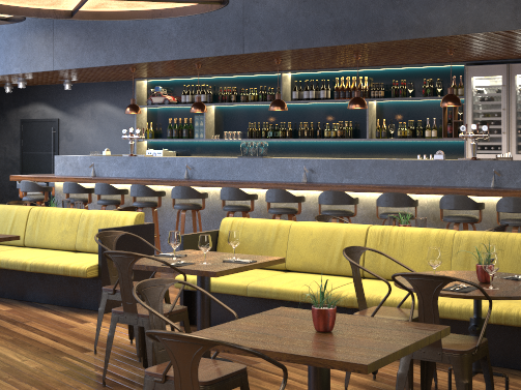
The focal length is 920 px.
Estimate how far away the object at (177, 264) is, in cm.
641.2
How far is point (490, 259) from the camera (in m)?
5.76
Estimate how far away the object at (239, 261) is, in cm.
654.8
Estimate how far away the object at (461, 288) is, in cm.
534.0
